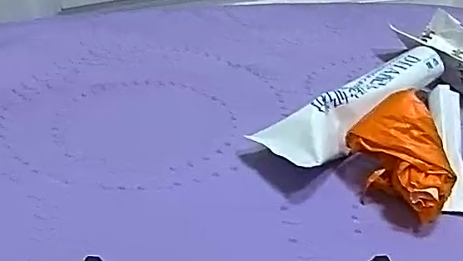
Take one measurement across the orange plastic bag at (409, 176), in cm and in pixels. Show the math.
True size ≈ 5.8 cm
Edges: (377, 105), (430, 220)
Size in pixels = √((430 - 377)² + (220 - 105)²) = 127 px
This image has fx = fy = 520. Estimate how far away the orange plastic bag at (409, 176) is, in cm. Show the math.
Depth = focal length · true size / size in pixels = 520 · 5.8 / 127 = 23.7 cm
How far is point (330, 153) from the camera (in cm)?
23.6
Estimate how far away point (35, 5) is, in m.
0.654
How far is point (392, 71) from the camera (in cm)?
27.7
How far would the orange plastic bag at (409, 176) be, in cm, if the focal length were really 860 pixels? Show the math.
Depth = focal length · true size / size in pixels = 860 · 5.8 / 127 = 39.3 cm
